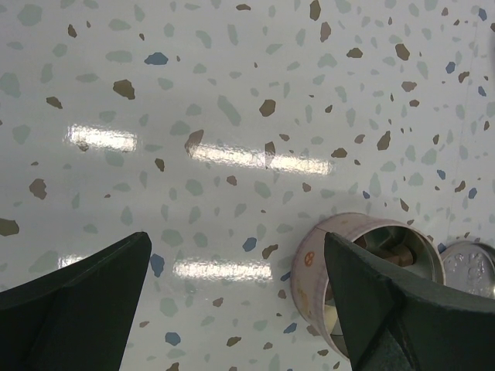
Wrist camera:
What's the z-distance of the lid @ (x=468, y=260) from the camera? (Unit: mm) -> 379
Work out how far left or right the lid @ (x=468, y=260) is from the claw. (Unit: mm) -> right by 283
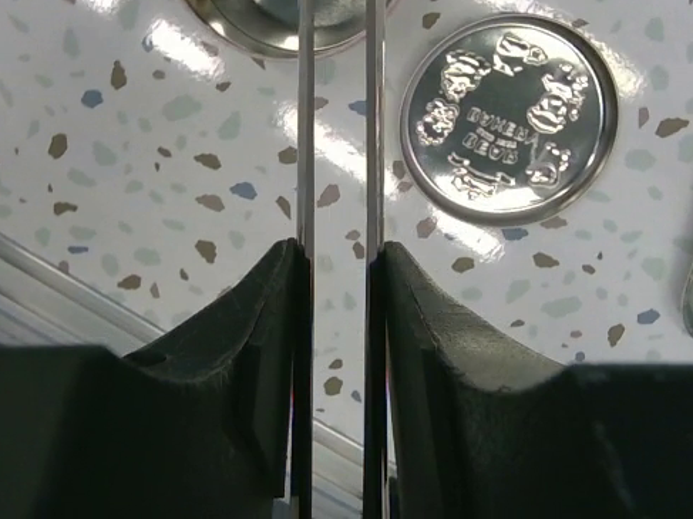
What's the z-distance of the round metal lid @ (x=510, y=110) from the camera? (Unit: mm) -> 362
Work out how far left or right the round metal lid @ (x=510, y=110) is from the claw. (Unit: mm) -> right by 107
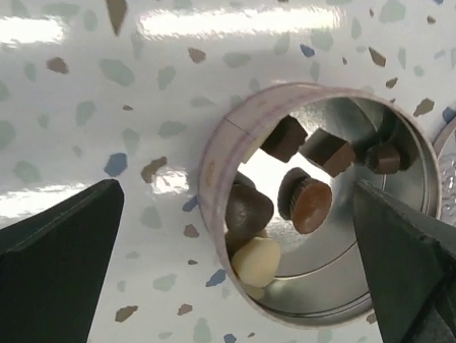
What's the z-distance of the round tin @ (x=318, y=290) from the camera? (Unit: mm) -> 265
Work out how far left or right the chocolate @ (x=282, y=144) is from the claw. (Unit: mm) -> right by 24
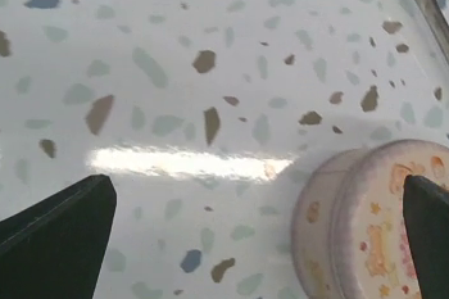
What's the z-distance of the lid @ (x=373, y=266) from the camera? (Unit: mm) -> 299
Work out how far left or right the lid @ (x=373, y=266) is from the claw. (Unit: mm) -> right by 62
